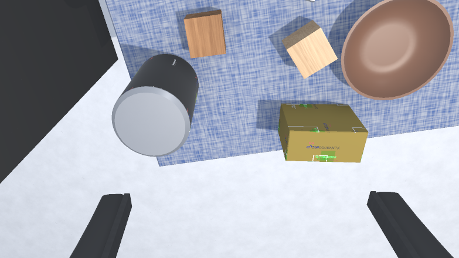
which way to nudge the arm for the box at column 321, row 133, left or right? Right
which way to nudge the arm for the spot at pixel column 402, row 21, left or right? Right
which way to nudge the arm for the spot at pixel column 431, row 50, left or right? Right
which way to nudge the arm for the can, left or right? Left
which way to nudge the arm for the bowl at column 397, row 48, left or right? Right
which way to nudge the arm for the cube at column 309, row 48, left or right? Right
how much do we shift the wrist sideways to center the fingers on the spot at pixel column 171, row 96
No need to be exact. Left 2 in
